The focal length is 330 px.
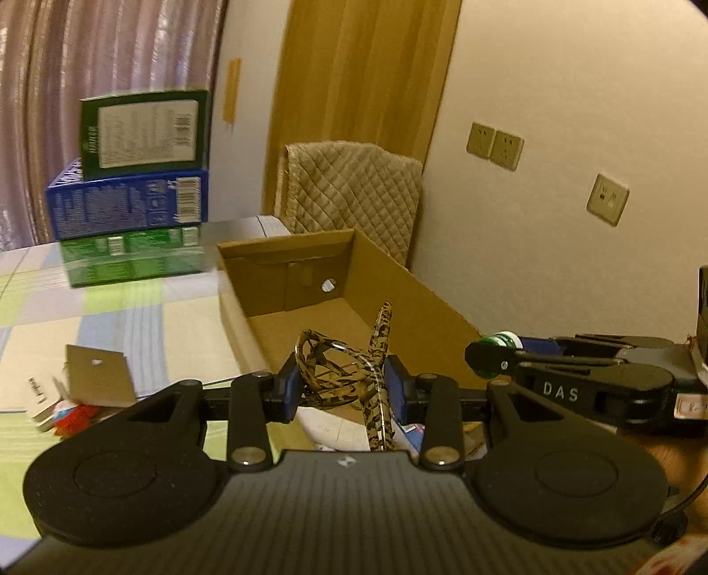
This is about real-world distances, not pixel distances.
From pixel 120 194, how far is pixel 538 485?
549 millimetres

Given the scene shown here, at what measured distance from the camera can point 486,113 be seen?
746mm

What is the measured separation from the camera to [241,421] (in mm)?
73

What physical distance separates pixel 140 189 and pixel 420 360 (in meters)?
0.475

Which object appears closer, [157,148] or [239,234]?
[157,148]

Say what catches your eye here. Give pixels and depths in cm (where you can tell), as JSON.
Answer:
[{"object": "leopard-print hair clip", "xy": [349, 376]}, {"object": "bench", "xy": [132, 310], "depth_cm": 43.6}]

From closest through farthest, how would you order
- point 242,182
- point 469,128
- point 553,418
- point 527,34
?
1. point 553,418
2. point 527,34
3. point 469,128
4. point 242,182

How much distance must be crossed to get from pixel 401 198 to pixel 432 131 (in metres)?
0.249

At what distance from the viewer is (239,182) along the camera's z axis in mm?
929

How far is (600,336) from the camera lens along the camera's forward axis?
0.195 m

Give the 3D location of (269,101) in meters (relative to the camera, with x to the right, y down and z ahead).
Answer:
(-0.179, -0.414, 0.666)

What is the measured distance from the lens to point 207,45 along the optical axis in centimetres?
104.3

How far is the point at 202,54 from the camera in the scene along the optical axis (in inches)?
41.97

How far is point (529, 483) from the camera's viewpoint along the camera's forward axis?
0.047 metres

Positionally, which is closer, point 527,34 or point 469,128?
point 527,34

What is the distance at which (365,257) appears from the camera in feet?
1.599

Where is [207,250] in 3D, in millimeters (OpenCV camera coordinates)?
(-277, -61, 613)

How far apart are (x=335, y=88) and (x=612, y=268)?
753mm
